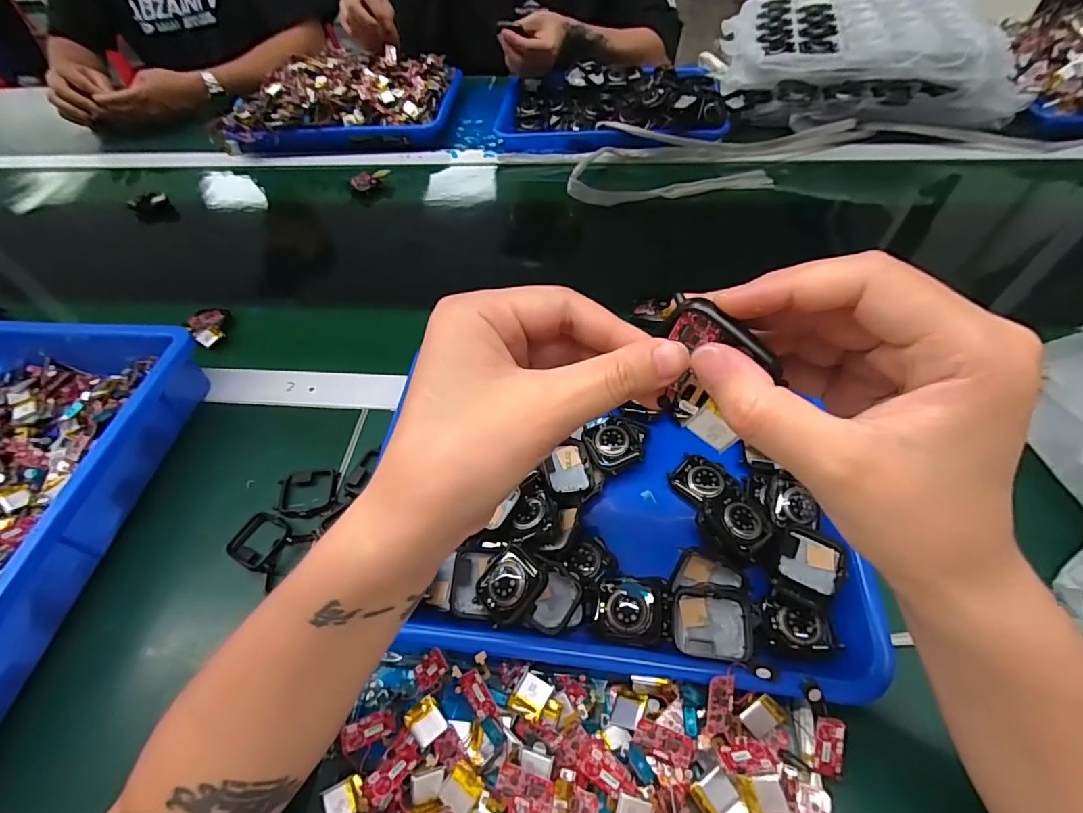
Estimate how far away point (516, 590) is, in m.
0.29
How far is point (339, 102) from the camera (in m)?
0.72
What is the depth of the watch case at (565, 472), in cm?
34.8
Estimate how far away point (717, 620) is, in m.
0.27
